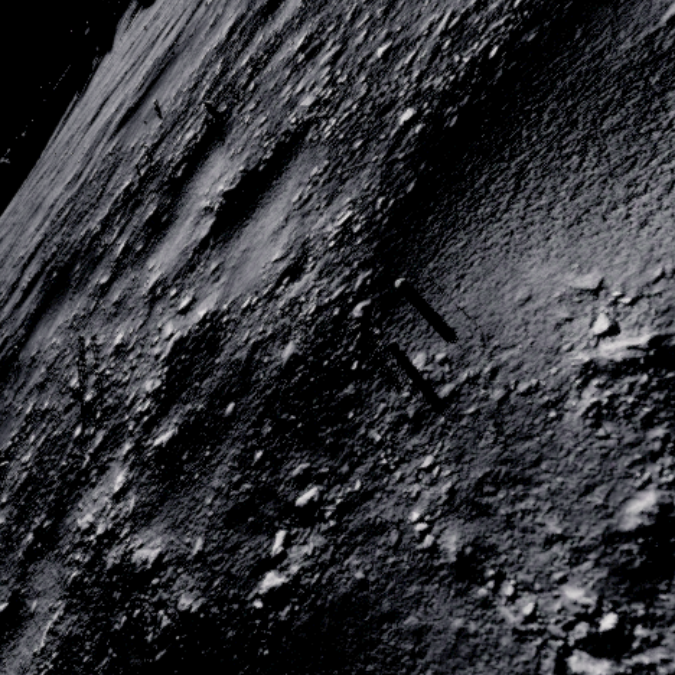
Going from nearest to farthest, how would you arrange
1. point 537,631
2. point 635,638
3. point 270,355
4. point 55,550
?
1. point 635,638
2. point 537,631
3. point 270,355
4. point 55,550

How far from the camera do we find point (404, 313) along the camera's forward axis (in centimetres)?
120

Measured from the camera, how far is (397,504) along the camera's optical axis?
0.97 meters

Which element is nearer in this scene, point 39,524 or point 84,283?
point 39,524

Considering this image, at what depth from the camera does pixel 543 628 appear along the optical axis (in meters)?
0.73

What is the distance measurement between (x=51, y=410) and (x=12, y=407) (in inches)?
40.0

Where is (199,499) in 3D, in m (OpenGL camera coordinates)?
(-0.44, -0.51, -1.39)

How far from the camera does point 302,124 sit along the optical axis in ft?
6.91

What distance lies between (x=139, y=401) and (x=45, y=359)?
1.93m

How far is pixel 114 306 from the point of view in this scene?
9.07ft

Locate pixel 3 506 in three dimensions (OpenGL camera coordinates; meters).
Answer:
(-2.03, -1.03, -2.54)

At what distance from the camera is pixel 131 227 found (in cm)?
327

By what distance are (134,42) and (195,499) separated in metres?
12.1

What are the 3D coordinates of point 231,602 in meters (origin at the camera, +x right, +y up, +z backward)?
(-0.27, -0.68, -1.12)

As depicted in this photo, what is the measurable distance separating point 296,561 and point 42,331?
146 inches

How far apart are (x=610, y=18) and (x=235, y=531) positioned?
5.21 feet

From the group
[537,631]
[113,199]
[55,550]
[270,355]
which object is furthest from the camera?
[113,199]

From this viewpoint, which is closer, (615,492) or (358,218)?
(615,492)

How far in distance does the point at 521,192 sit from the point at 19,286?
6.12 metres

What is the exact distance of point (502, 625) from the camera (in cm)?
76

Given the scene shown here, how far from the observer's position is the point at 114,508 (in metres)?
1.70

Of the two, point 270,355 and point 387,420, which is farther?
point 270,355

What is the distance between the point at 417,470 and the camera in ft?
3.21
